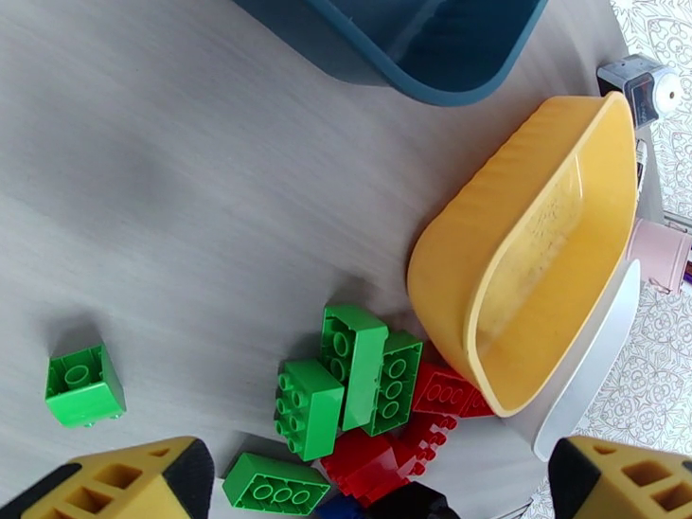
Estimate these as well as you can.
Prompt: Rotate the picture so its right edge becomes the top. Is the red bricks now above or below the flat green brick at (x=275, y=483)?
Response: Above

Prompt: Switching this landscape shot to portrait by rotating it 90 degrees to the left, is the red bricks above or below the flat green brick at (x=275, y=483)?
Response: Above

